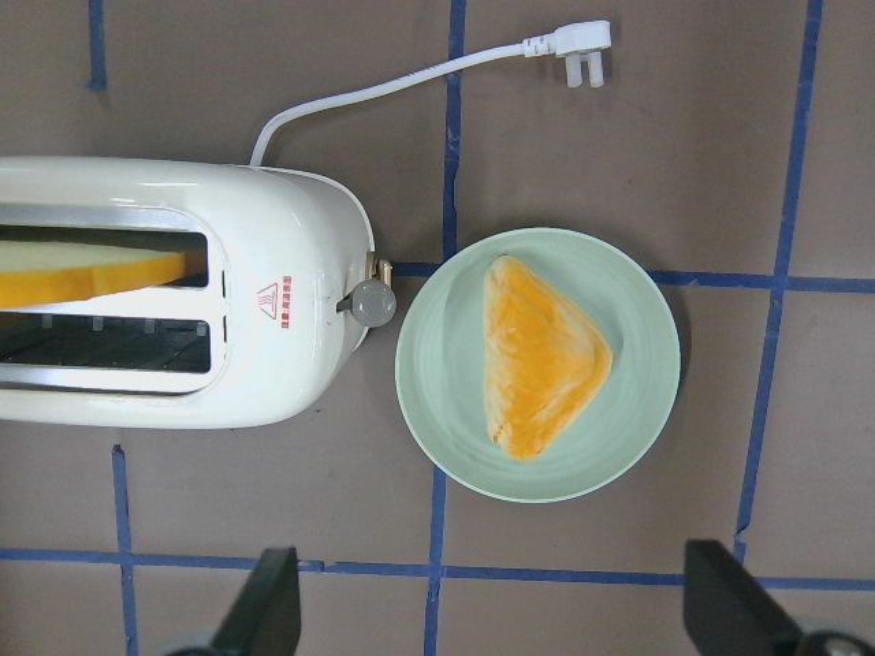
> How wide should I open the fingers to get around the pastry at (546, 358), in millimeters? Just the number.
86
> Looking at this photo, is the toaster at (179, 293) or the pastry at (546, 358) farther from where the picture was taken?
pastry
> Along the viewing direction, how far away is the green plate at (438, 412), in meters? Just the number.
0.465
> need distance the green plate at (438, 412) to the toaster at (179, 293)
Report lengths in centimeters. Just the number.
21.9
